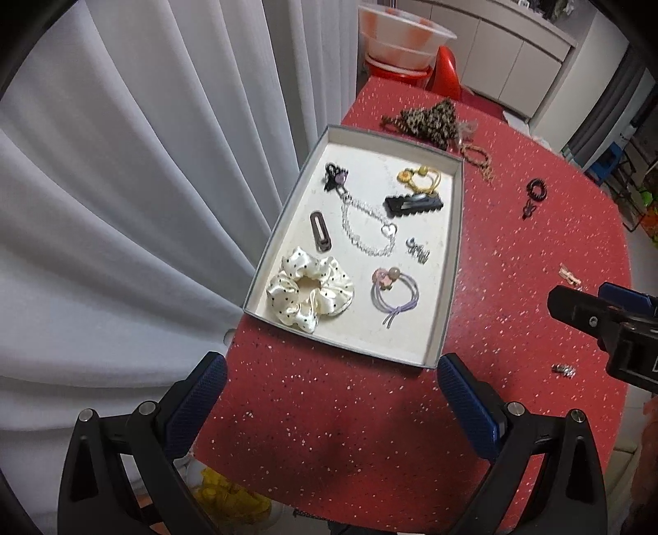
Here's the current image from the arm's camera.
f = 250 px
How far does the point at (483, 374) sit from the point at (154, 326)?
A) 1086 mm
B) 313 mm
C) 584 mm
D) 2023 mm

C

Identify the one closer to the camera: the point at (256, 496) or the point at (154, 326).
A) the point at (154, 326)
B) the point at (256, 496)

B

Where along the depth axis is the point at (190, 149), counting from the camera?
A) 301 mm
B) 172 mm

A

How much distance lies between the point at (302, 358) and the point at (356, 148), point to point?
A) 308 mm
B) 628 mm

A

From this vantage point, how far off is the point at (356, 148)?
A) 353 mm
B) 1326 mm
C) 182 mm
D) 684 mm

A

